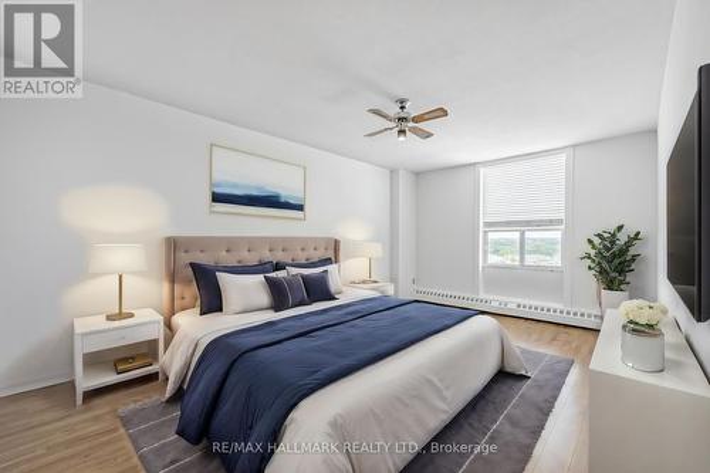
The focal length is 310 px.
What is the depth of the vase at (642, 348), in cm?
146.7
